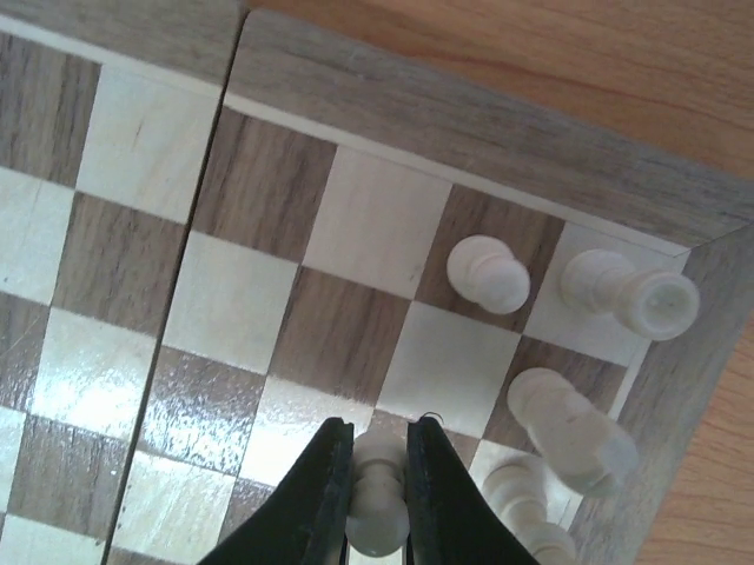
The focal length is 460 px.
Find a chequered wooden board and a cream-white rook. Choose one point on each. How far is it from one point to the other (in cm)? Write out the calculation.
Chequered wooden board: at (171, 370), depth ≈ 11.9 cm
Cream-white rook: at (655, 303), depth ≈ 8.6 cm
Gap in the image plane ≈ 10.8 cm
Depth gap = 11.9 - 8.6 = 3.3 cm
Straight-line distance = √(gap in the image plane² + depth gap²) = √(10.8² + 3.3²) = 11.3 cm
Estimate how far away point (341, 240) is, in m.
0.114
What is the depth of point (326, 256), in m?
0.115
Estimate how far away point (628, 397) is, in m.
0.122
